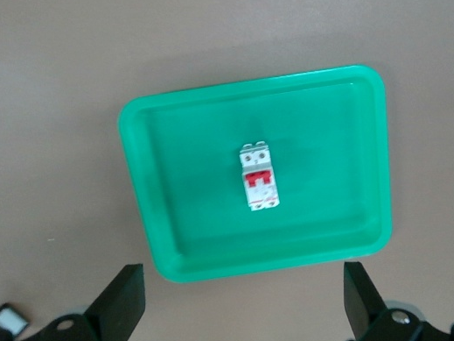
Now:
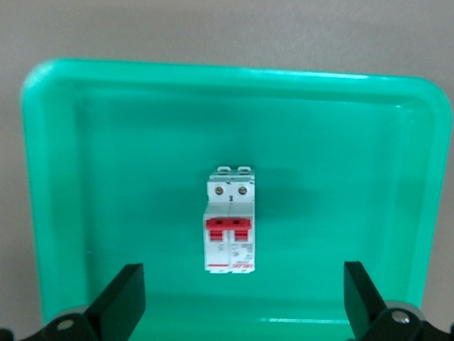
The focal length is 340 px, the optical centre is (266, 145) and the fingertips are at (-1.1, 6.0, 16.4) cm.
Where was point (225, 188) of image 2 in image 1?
[251, 156]
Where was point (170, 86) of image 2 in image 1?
[203, 101]
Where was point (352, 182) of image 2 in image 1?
[332, 137]
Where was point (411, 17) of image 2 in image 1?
[348, 24]
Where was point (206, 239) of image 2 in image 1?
[246, 187]
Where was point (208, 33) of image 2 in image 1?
[220, 63]
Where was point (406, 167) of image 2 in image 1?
[363, 121]
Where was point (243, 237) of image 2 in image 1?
[268, 181]
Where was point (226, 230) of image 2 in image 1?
[257, 179]
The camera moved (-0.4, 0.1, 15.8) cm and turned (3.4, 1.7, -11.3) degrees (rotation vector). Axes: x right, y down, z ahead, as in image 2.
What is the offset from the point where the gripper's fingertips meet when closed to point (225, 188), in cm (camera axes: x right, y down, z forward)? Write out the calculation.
Same point in image 1: (251, 156)
Lens distortion: small
Without the rotation = (251, 156) rotated by (-3.4, -1.7, 11.3) degrees = (237, 172)
Parallax in y = 172 - 188 = -16 px
Pixels from centre = 172 - 145 = 27 px
Depth = (focal length * move down - pixels from centre * move ahead) / parallax = (340 * 0.1 - 27 * 15.8) / (-16) = (34 - 426.6) / (-16) = -392.6 / (-16) = 24.5 cm
Right of the camera = (x - centre x) * depth / focal length = (225 - 266) * 24.5 / 340 = -3.0 cm
Down from the camera = (y - centre y) * depth / focal length = (188 - 145) * 24.5 / 340 = 3.1 cm
From the fingertips = (right, down, depth) - fingertips = (-3.0, 3.1, 24.5) - (-1.1, 6.0, 16.4) = (-1.9, -2.9, 8.1) cm
Between the fingers? no
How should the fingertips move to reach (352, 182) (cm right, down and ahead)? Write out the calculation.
Same point in image 1: (332, 137)
Lens distortion: small
Without the rotation = (332, 137) rotated by (-3.4, -1.7, 11.3) degrees = (320, 169)
Parallax in x = 320 - 352 = -32 px
Pixels from centre = 320 - 266 = 54 px
Depth = (focal length * move right - pixels from centre * move ahead) / parallax = (340 * (-0.4) - 54 * 15.8) / (-32) = (-136 - 853.2) / (-32) = -989.2 / (-32) = 30.9 cm
Right of the camera = (x - centre x) * depth / focal length = (352 - 266) * 30.9 / 340 = 7.8 cm
Down from the camera = (y - centre y) * depth / focal length = (182 - 145) * 30.9 / 340 = 3.4 cm
From the fingertips = (right, down, depth) - fingertips = (7.8, 3.4, 30.9) - (-1.1, 6.0, 16.4) = (8.9, -2.6, 14.5) cm
Between the fingers? no
